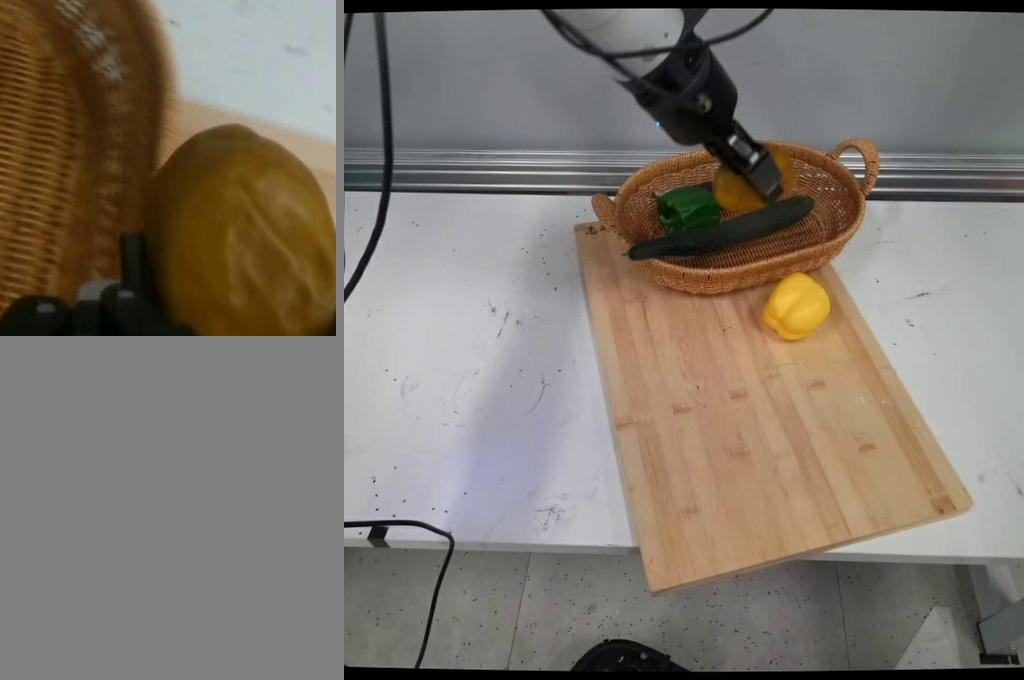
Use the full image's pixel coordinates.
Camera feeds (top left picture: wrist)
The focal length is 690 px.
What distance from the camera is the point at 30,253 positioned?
0.390 m

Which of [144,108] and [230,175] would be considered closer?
[230,175]

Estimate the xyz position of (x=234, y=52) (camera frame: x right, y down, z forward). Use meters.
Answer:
(0.043, -0.076, 0.458)

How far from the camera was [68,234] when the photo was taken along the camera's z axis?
0.394 m

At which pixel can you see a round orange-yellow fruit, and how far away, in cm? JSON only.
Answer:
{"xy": [249, 249], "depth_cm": 14.7}

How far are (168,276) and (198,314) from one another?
1.1 centimetres

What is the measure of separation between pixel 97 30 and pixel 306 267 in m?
0.295

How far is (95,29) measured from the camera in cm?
41.5

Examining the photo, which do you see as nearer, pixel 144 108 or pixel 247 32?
pixel 144 108

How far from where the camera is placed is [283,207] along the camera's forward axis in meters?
0.152

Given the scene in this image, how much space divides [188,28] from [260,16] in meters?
0.051

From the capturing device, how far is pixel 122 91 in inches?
15.86

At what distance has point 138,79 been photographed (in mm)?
394

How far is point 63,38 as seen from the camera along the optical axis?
42.4cm

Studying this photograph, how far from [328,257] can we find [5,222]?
27.2 cm

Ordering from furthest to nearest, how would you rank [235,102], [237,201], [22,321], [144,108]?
[235,102]
[144,108]
[237,201]
[22,321]

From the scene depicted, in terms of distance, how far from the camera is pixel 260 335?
0.142 metres

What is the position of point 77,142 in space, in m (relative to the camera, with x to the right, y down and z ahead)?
(-0.054, -0.015, 0.412)
